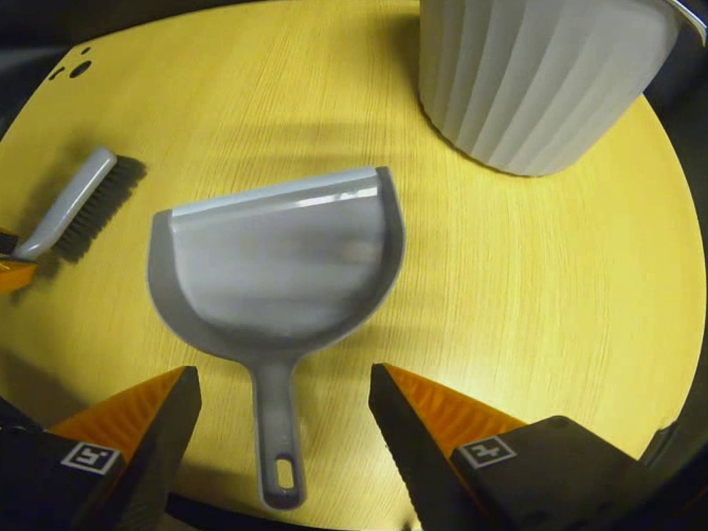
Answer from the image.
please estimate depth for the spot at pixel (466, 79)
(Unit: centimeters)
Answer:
Its depth is about 19.5 cm.
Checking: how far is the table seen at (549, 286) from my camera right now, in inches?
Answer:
It's roughly 10.1 in from the lens.
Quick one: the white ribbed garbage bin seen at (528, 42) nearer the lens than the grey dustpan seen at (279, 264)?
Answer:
Yes.
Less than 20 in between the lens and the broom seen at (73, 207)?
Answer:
Yes.
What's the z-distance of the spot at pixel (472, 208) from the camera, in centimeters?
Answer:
Estimated at 27.5 cm.
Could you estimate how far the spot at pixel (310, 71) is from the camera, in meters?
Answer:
Estimated at 0.320 m.
